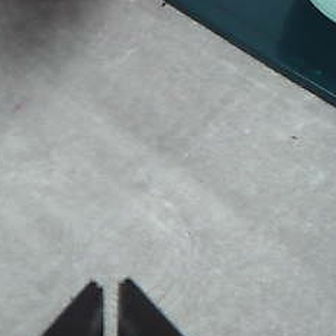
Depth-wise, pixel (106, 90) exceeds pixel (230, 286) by 5.7 cm.
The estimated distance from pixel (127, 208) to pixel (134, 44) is 10.6 cm.
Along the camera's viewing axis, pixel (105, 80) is 38.6 cm out.
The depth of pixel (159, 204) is 34.8 cm.
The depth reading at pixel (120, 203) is 35.2 cm.
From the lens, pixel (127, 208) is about 35.1 cm away.
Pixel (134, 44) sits 39.4 cm from the camera.
